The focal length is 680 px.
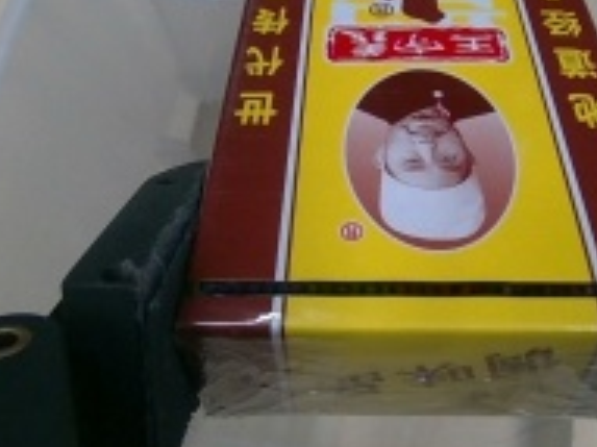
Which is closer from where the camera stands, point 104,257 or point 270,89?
point 104,257

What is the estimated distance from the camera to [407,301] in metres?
0.075

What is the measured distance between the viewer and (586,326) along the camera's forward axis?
0.073 metres

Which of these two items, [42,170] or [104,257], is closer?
[104,257]

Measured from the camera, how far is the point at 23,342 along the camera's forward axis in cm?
7.0

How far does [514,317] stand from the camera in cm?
7.3

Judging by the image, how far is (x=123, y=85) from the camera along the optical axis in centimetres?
17.5

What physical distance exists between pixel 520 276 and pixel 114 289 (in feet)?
0.143

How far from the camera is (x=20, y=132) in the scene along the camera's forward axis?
0.446ft

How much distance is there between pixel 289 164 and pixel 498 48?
3.8 centimetres

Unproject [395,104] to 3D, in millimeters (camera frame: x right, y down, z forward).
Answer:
(14, -16, 92)

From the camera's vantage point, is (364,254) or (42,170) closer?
(364,254)

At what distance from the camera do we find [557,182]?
3.27 inches

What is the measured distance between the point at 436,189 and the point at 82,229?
0.353ft

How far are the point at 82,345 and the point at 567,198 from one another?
0.058 m

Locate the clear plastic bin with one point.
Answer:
(57,57)

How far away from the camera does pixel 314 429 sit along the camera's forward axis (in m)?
0.191

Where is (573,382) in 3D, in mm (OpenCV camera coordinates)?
(34, 19, 81)
